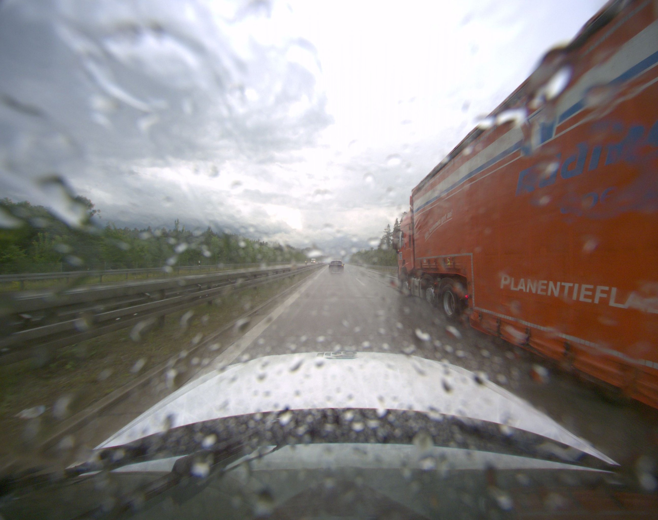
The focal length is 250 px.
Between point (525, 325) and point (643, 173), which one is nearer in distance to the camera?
point (643, 173)

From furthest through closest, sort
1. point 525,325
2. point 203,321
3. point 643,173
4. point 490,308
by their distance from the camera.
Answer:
point 203,321
point 490,308
point 525,325
point 643,173

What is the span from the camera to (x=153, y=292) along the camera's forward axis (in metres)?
5.20

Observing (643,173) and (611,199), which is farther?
(611,199)

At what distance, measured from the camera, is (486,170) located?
14.7 ft

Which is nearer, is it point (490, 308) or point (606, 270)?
point (606, 270)

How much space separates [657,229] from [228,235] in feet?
155

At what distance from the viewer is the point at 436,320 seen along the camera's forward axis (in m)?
6.12

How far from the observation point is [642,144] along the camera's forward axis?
7.43 feet

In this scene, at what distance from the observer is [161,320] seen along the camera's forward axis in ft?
17.1

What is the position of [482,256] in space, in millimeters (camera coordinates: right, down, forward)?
(2760, -37, 4574)

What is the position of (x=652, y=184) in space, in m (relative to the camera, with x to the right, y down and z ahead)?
(2.85, -0.65, 2.20)

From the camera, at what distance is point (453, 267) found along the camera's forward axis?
5.68 metres

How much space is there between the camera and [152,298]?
5321 mm

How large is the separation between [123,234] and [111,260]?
7.99 feet

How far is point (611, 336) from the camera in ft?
8.29

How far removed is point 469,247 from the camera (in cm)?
502

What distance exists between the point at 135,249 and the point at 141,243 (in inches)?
29.7

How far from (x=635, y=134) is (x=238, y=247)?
161 feet

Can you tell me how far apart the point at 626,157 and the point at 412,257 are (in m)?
6.53

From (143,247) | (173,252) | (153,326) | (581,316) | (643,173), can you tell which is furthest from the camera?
(173,252)

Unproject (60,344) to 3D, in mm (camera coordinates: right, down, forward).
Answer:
(-3362, 1036, 3024)

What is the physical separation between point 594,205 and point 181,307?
697 centimetres
